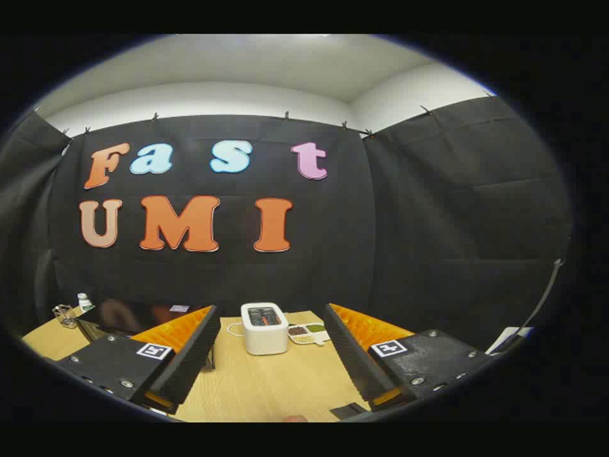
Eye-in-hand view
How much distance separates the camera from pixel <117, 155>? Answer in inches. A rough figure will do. Approximately 27 inches.
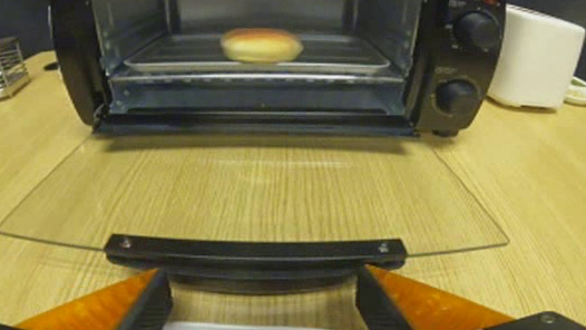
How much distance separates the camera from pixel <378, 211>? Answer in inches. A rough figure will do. Approximately 9 inches.
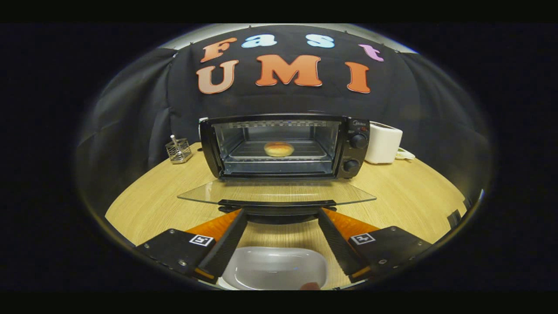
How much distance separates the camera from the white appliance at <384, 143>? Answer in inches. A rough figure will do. Approximately 14 inches.
